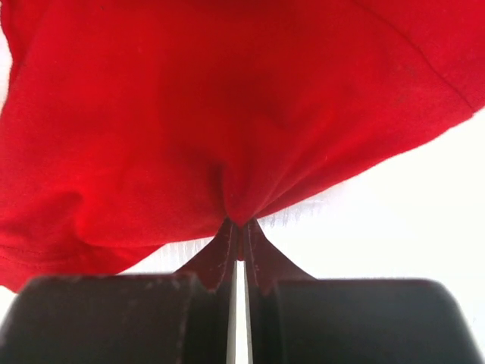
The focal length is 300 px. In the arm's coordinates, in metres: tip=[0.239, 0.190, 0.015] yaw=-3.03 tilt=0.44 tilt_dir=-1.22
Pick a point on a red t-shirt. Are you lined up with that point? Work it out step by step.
Red t-shirt: at (228, 114)
Where the gripper would land: (241, 217)
Error right in the picture ≈ -0.005 m
Error up in the picture ≈ 0.054 m
Picture right, in the arm's axes = (cos(yaw), sin(yaw)) = (cos(-3.03), sin(-3.03)) = (-0.994, -0.111)
Picture up, in the arm's axes = (-sin(yaw), cos(yaw)) = (0.111, -0.994)
Move = error right * picture right + error up * picture up = -0.005 * (-0.994, -0.111) + 0.054 * (0.111, -0.994) = (0.011, -0.053) m
Goal = tip + move = (0.239, 0.190) + (0.011, -0.053) = (0.250, 0.137) m
Length of the move = sqrt(0.011^2 + (-0.053)^2) = 0.054 m
Lined up (within 0.02 m)? 0.054 >= 0.02, so no
